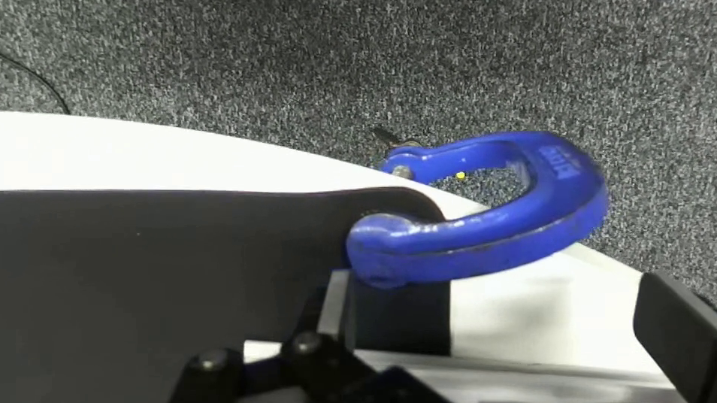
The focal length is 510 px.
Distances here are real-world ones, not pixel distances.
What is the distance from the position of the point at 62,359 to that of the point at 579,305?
21.0 cm

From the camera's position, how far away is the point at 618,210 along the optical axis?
90.7 centimetres

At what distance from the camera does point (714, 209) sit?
34.76 inches

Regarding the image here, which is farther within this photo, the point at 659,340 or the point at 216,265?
the point at 216,265

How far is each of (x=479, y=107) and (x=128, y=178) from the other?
760mm

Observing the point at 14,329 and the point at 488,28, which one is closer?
the point at 14,329

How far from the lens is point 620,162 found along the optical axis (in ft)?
2.881

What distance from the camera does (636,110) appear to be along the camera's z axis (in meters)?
0.846

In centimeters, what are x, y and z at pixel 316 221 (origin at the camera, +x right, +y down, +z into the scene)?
(-1.5, 0.7, 18.4)

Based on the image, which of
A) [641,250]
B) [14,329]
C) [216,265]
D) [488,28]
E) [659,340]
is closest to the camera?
[659,340]

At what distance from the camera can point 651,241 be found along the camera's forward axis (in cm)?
91.7

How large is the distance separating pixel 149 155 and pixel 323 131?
0.740 m

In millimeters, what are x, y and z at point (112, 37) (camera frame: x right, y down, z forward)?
(-417, -279, 923)

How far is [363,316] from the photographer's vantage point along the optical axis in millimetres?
196

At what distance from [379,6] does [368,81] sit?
4.70 inches

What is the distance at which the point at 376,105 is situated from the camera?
901 millimetres

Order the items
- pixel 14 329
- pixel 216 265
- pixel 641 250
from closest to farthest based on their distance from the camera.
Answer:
pixel 216 265
pixel 14 329
pixel 641 250

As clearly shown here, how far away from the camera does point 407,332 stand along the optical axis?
0.645ft

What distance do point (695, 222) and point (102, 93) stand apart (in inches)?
42.94

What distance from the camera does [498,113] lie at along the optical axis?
2.879 feet

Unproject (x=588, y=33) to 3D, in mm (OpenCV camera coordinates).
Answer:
(371, -270, 818)

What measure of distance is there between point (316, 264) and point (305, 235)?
12 millimetres

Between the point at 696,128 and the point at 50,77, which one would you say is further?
the point at 50,77
